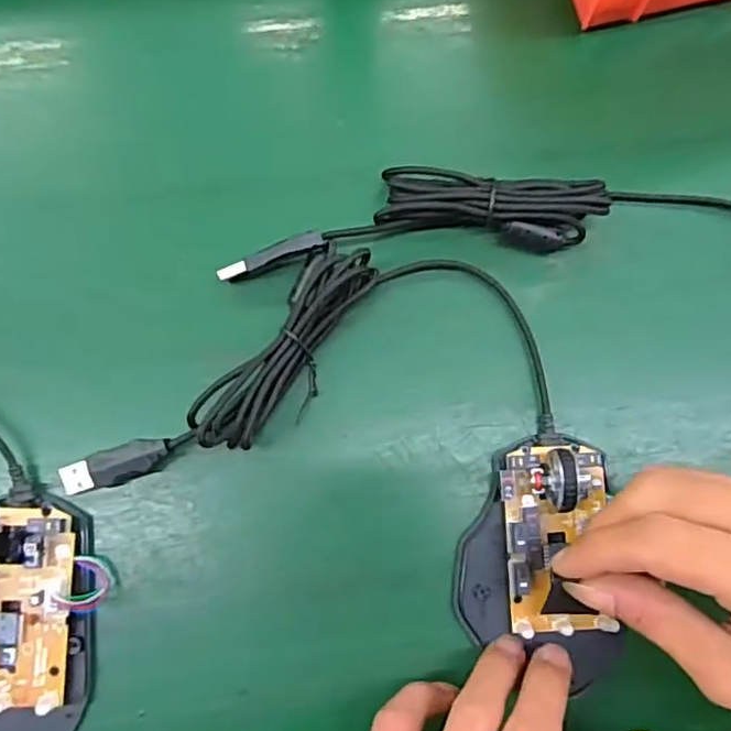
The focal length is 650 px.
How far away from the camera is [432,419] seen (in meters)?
0.293

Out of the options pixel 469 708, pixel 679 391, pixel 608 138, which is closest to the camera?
pixel 469 708

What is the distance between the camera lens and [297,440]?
0.293m

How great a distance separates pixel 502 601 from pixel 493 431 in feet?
0.245

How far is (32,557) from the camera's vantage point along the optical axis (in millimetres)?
265

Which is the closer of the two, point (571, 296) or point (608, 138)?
point (571, 296)

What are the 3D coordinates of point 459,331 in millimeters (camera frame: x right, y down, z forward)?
(44, -14, 297)

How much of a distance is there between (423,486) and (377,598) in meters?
0.054

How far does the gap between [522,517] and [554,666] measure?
0.201ft

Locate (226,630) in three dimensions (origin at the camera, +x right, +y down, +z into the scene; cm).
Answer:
(-5.9, 11.4, 27.5)

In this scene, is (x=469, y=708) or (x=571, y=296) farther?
(x=571, y=296)

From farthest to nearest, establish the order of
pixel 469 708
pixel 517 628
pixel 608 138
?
pixel 608 138 → pixel 517 628 → pixel 469 708

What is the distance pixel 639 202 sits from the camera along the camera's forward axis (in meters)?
0.311

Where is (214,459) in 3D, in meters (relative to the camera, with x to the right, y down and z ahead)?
(-0.065, 0.042, 0.288)

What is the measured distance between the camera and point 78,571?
27.3 centimetres

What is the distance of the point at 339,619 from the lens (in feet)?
0.916

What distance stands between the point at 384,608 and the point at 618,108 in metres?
0.270

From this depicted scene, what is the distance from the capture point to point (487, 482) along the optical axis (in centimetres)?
28.4

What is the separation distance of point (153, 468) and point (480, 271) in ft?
0.550

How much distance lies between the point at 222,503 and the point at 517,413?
0.449 ft

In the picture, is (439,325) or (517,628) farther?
(439,325)

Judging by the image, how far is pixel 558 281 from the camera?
0.991ft

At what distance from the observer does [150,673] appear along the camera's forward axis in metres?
0.271
